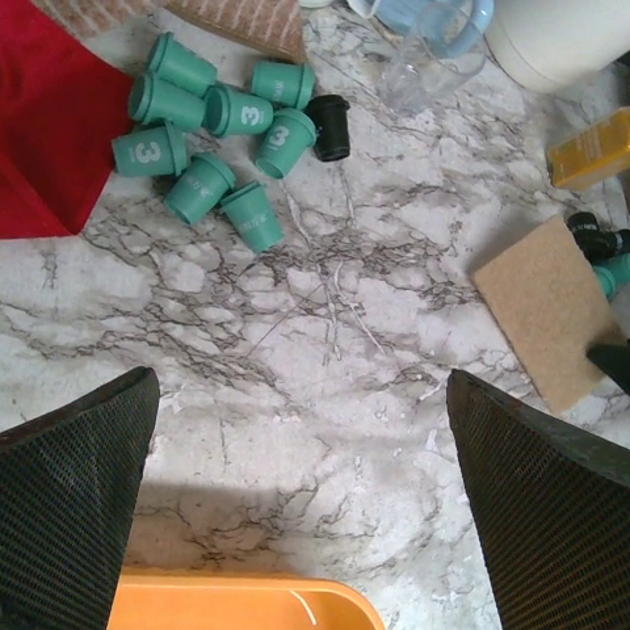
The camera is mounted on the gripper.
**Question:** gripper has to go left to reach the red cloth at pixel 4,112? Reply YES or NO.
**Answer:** YES

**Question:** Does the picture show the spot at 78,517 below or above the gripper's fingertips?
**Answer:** Below

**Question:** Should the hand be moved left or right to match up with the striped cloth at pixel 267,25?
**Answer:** Left

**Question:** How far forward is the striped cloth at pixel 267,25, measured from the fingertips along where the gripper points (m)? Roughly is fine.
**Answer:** 0.34 metres

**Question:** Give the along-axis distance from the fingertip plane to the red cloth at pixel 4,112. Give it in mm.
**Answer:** 212 millimetres

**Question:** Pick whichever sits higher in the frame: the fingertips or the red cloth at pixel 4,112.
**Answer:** The red cloth at pixel 4,112

